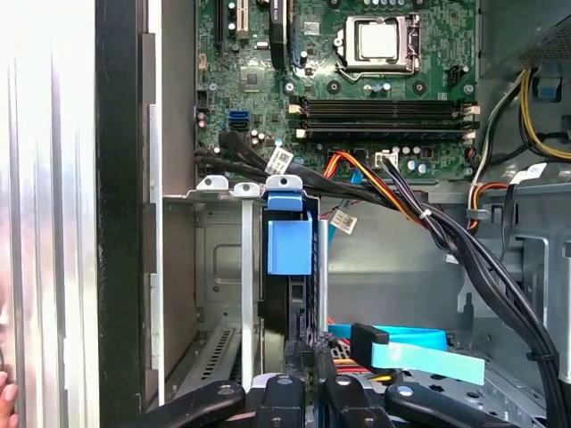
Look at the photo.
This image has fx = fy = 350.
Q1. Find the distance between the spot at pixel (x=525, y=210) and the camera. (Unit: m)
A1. About 0.244 m.

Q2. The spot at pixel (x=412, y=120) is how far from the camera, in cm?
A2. It's roughly 30.4 cm from the lens.

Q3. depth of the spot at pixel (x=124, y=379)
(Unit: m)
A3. I'd estimate 0.153 m.

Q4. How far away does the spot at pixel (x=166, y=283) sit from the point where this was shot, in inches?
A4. Estimated at 9.1 in.

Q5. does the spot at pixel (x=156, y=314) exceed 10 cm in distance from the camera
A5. Yes.

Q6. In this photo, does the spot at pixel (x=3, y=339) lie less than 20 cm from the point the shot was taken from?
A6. No.

